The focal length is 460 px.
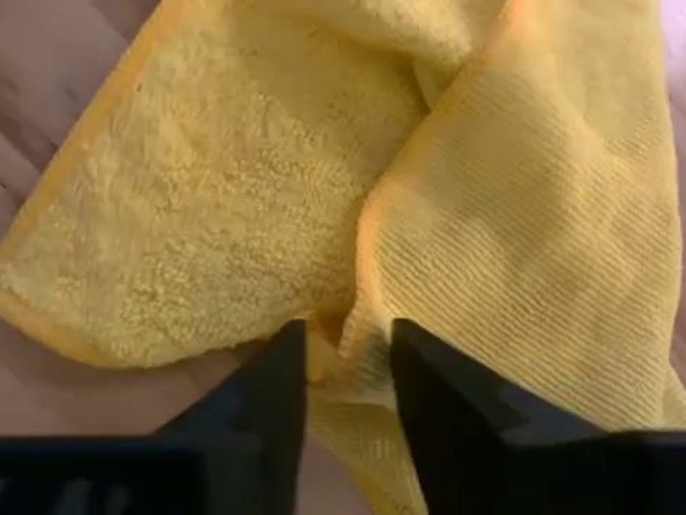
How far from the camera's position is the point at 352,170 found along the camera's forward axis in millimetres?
135

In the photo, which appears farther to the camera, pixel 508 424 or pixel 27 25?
pixel 27 25

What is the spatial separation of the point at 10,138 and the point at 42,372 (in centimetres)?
6.9

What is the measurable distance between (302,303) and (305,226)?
0.02 metres

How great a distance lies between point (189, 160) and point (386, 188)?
55mm

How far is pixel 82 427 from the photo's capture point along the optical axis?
129mm

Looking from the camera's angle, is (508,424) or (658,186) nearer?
(508,424)

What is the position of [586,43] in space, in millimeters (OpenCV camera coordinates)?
(75, -66, 148)

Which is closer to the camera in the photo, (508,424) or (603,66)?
(508,424)

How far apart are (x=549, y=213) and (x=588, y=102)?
0.04m

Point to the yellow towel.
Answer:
(337,328)

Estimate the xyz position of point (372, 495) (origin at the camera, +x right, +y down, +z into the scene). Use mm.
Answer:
(9, 74, 145)

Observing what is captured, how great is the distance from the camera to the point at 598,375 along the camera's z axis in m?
0.14

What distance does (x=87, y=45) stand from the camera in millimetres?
133

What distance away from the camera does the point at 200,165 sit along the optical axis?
125mm

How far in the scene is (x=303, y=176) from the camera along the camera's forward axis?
132 millimetres

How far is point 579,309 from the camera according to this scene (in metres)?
0.14

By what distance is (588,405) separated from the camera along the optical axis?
13.7 centimetres
